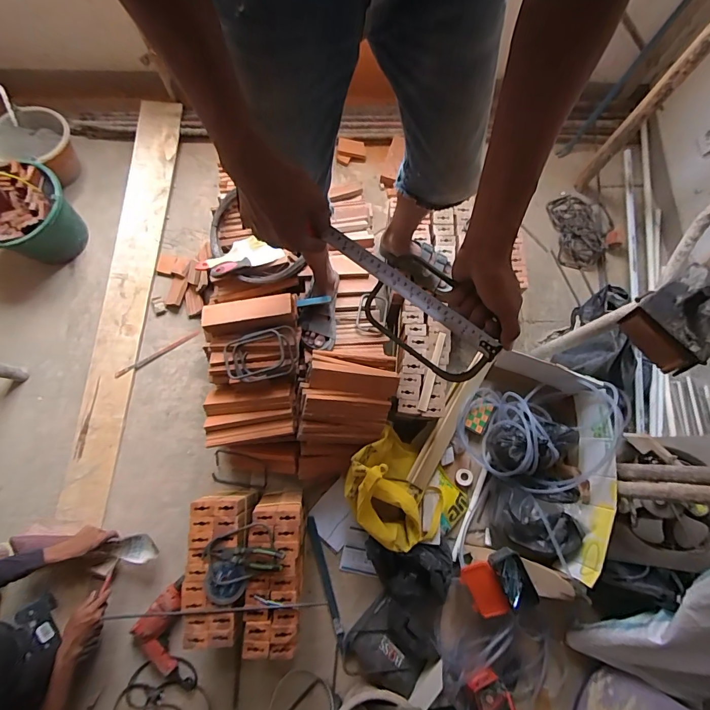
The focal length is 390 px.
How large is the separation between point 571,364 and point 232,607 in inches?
48.30

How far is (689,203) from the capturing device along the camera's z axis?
1396 mm

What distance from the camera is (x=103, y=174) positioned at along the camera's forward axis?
1.452 meters

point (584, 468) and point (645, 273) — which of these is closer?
point (584, 468)

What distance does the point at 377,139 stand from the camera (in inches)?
61.38

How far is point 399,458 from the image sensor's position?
46.39 inches

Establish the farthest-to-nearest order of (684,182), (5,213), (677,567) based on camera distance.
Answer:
(684,182)
(5,213)
(677,567)

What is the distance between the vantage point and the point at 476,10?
0.476 m

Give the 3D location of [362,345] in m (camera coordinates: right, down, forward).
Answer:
(0.023, -0.029, 1.168)

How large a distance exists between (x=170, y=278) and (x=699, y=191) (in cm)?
186.7

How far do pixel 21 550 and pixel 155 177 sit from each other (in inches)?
49.65

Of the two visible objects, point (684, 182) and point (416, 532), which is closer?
point (416, 532)

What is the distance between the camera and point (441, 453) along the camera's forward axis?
1220 mm

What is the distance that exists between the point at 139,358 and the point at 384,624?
112.2 centimetres

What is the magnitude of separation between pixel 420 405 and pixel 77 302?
122.3cm

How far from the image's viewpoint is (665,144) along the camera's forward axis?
1.453 metres

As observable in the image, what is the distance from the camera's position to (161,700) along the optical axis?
3.545 ft

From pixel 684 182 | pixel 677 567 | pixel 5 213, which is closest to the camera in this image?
pixel 677 567

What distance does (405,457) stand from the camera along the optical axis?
1.179 metres

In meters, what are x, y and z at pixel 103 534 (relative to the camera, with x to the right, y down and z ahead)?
(-0.700, 0.500, 1.091)

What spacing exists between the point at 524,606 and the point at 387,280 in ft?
3.336

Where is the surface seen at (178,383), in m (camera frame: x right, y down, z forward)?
(-0.592, 0.096, 1.313)
